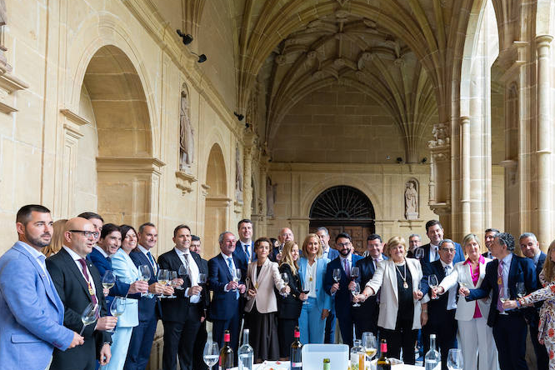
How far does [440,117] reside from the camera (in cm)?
1217

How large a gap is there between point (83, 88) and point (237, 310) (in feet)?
10.2

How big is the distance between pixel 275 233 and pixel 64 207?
1412cm

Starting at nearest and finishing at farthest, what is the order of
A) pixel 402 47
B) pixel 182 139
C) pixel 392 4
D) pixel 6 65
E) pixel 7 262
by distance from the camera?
pixel 7 262 < pixel 6 65 < pixel 182 139 < pixel 392 4 < pixel 402 47

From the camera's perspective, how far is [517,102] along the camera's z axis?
7.03m

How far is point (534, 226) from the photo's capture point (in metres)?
6.50

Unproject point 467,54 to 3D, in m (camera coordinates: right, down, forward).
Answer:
(3.90, -2.65, 11.16)

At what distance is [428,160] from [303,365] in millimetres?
17076

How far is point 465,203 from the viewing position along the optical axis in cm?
1024

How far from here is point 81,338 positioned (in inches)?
110

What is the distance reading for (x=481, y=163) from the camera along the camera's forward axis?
34.2 feet

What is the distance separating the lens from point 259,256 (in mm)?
5614

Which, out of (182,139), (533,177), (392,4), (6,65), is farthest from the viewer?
(392,4)

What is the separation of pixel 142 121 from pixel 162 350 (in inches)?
108

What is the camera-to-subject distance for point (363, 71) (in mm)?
18489

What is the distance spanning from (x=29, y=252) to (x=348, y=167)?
16557 millimetres

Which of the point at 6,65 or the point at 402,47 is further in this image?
the point at 402,47

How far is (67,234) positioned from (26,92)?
1.49 meters

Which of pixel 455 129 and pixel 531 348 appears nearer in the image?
pixel 531 348

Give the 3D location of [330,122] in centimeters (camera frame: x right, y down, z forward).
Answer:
(191, -211, 1931)

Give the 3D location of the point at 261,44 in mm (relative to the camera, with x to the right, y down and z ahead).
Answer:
(-301, -3227, 13432)

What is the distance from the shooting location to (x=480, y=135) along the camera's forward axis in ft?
34.7

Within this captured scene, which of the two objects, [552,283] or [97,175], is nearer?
[552,283]
